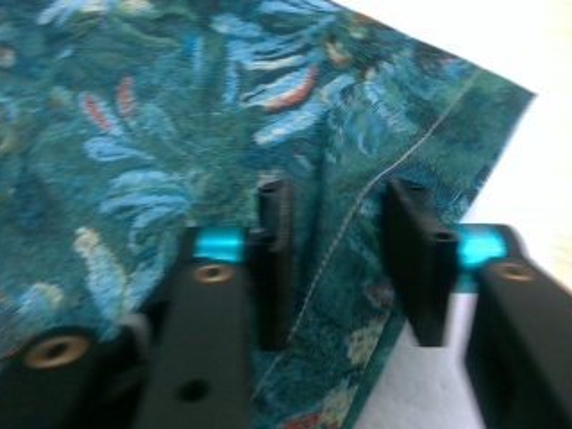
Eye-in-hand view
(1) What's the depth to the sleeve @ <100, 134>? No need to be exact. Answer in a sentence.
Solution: The z-distance from the camera to the sleeve @ <100, 134> is 125 millimeters.
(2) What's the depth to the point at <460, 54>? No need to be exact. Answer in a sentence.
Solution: By my estimate, the point at <460, 54> is 140 millimeters from the camera.
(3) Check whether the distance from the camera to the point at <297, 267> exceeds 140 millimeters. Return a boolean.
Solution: False
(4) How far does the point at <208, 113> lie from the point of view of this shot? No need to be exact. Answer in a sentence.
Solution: The point at <208, 113> appears at a camera distance of 129 millimeters.
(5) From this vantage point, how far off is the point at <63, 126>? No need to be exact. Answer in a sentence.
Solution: The point at <63, 126> appears at a camera distance of 125 millimeters.
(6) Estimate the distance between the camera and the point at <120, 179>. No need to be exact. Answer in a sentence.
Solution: The camera is separated from the point at <120, 179> by 119 millimeters.
